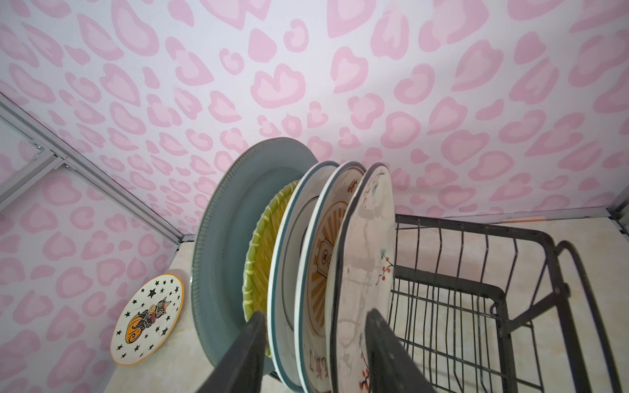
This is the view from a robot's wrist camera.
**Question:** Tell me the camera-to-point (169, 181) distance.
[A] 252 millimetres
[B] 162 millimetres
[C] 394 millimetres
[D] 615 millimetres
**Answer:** D

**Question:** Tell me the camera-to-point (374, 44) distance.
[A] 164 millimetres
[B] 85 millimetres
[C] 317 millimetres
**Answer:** C

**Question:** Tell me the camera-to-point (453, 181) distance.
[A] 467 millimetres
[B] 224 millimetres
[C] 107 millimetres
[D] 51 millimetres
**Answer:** A

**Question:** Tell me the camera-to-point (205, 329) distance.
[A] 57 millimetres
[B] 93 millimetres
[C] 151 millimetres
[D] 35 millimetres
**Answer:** C

